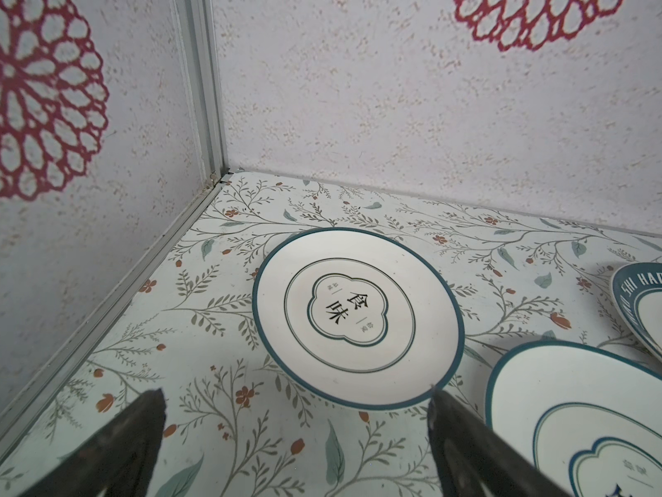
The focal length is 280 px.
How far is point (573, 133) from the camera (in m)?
0.34
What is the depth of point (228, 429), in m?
0.18
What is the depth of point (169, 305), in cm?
25.1
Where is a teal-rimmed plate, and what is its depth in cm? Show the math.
Pixel: (355, 307)
Endpoints: (258, 274), (458, 363)
Size in the image = sqrt((458 - 258)^2 + (363 - 274)^2) = 219 px
True size: about 17.4 cm
Depth = focal length * true size / size in the image = 280 * 17.4 / 219 = 22.2 cm
